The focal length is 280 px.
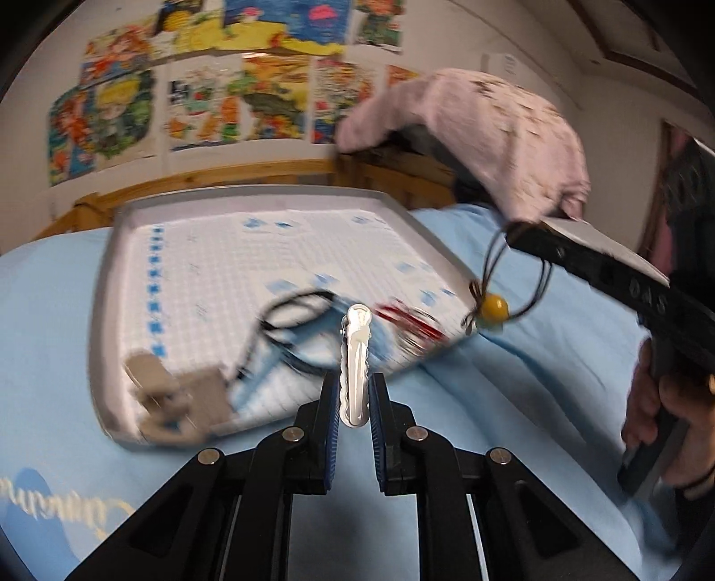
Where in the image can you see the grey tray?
(103, 313)

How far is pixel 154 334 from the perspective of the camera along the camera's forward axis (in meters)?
0.160

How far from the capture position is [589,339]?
0.219 meters

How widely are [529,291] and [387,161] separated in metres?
0.721

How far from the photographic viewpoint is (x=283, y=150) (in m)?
0.887

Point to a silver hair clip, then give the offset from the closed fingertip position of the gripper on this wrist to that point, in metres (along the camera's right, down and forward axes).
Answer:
(355, 358), offset (0.001, -0.013, -0.001)

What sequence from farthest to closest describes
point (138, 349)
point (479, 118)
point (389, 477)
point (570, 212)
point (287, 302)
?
point (570, 212)
point (479, 118)
point (287, 302)
point (138, 349)
point (389, 477)

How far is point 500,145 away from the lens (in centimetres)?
39.2

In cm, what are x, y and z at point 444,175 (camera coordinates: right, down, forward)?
(23.9, -35.9, 63.7)

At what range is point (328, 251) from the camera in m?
0.286

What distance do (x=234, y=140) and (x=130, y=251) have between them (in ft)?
2.717

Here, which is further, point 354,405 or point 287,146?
point 287,146

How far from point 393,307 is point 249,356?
14.0 centimetres

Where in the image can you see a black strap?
[291,322]

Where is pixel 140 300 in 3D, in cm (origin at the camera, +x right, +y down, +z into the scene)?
(-17.1, -0.9, 17.2)

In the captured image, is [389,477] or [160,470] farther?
[160,470]

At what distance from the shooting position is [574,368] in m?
0.198

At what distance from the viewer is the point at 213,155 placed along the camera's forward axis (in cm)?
77.3

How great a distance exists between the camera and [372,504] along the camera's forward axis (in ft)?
0.421

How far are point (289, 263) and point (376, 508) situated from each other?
0.711ft
